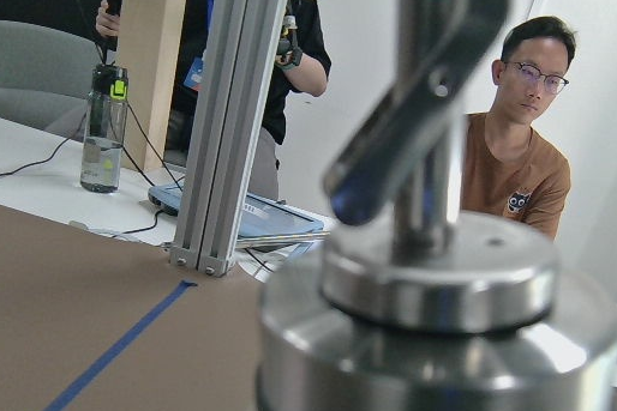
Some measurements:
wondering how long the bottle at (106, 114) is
~239 millimeters
